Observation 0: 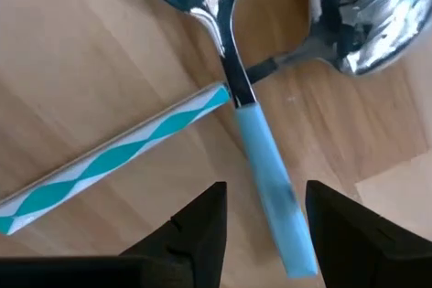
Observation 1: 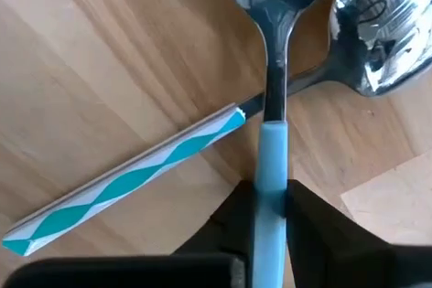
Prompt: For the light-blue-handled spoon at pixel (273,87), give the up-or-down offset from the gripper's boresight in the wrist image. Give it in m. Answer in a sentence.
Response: In the wrist view, the vertical jog that puts the tool tip in line with the light-blue-handled spoon at pixel (273,87) is 0.041 metres up.

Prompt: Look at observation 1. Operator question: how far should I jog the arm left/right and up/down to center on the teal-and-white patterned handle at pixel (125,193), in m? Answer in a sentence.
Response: Getting the TCP in line with the teal-and-white patterned handle at pixel (125,193) takes 0.053 metres left and 0.000 metres down.

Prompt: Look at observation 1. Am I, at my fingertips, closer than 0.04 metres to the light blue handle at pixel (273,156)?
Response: Yes

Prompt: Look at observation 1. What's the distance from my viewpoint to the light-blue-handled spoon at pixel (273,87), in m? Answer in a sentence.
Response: The light-blue-handled spoon at pixel (273,87) lies at roughly 0.086 metres from the camera.

